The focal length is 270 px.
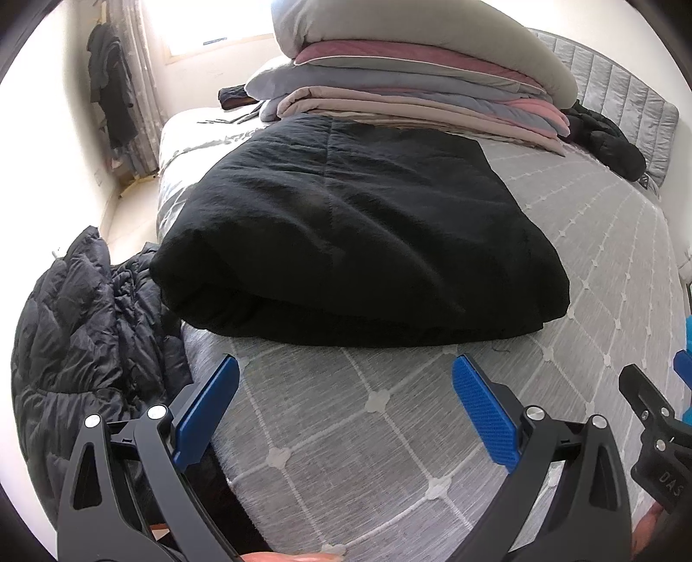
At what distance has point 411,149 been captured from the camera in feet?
0.863

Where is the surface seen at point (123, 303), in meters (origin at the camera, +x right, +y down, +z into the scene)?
(-0.221, 0.020, 0.197)

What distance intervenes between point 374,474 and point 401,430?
33 millimetres

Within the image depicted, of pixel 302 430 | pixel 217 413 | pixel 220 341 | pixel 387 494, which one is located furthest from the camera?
pixel 220 341

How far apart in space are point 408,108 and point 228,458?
696 mm

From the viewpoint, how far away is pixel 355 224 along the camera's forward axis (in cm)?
15.0

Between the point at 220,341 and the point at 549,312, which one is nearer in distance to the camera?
the point at 549,312

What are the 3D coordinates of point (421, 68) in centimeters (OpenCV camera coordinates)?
(18.4, -51.8, 46.8)

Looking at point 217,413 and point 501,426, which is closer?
point 501,426

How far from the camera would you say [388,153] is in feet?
0.824

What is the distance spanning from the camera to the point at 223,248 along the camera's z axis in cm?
13.2

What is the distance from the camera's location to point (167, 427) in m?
0.060

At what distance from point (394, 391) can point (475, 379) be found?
87 millimetres

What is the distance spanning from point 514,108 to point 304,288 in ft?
2.587

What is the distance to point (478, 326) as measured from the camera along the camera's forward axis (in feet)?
0.501

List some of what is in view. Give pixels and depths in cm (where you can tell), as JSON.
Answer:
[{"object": "grey patterned bed", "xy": [561, 242], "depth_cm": 28.5}, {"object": "large black quilted garment", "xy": [346, 232], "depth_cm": 14.7}, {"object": "window", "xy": [208, 25]}]

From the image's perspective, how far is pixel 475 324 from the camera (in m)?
0.151

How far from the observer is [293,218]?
0.146 metres
